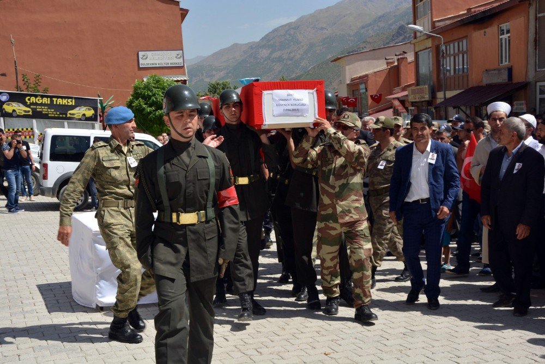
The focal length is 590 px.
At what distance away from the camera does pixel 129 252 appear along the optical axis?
18.3ft

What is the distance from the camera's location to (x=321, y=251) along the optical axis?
20.9 feet

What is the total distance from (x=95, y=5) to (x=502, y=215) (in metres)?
52.8

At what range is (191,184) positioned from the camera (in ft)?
13.4

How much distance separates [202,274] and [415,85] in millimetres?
40219

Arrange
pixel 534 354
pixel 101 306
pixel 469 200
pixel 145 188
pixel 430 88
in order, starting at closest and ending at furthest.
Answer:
pixel 145 188 < pixel 534 354 < pixel 101 306 < pixel 469 200 < pixel 430 88

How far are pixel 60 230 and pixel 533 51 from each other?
2449 cm

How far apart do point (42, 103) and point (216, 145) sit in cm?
2783

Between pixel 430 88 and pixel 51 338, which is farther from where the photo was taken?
pixel 430 88

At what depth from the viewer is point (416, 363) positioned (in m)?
4.84

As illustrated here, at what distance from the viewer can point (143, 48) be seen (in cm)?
5419

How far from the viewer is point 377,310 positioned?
6426 millimetres

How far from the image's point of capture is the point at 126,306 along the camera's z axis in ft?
18.1

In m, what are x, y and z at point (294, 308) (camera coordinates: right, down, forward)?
(0.24, 1.42, 6.64)

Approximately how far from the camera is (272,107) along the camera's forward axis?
19.1ft

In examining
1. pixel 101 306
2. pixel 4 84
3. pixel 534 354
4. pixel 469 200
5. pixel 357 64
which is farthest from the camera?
pixel 357 64

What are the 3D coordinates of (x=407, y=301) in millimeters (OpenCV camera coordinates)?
(1517, 1345, 6648)

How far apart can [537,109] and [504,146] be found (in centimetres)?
2152

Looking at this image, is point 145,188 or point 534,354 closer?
point 145,188

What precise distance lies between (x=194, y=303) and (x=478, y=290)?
4.38m

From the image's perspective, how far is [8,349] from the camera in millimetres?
5438

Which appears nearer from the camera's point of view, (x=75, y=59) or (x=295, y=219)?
(x=295, y=219)

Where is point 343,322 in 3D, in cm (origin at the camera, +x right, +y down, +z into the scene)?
(73, 144, 607)
